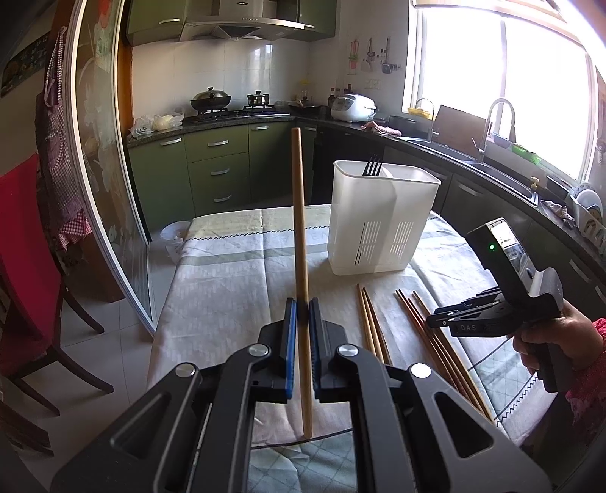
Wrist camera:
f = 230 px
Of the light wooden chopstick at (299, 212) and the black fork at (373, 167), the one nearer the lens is the light wooden chopstick.
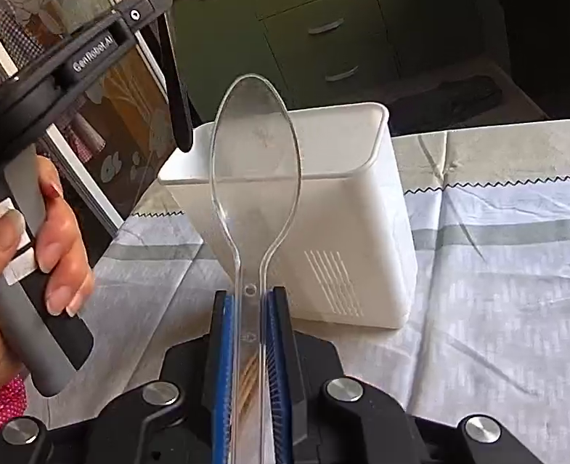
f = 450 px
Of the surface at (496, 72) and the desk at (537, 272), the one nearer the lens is the desk at (537, 272).
